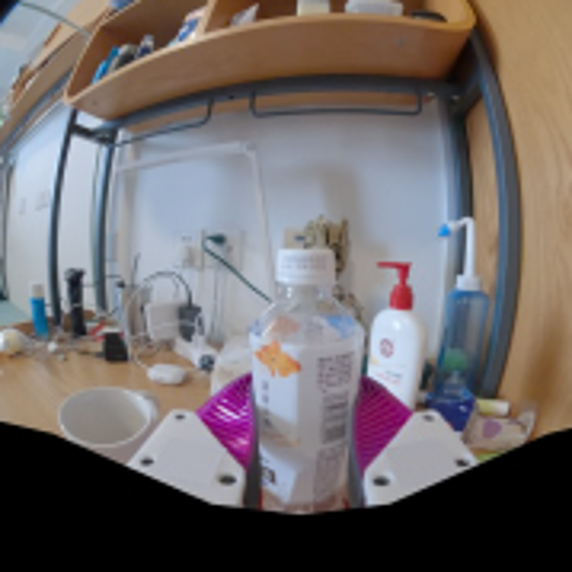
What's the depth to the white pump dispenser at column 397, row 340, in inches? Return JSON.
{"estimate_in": 11.8}
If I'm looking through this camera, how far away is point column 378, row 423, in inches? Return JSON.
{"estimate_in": 3.6}
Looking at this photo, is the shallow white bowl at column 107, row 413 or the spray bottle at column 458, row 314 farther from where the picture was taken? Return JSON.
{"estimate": "spray bottle"}
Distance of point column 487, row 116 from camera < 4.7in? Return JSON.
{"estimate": false}
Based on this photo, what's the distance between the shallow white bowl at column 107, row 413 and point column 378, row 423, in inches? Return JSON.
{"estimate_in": 9.2}
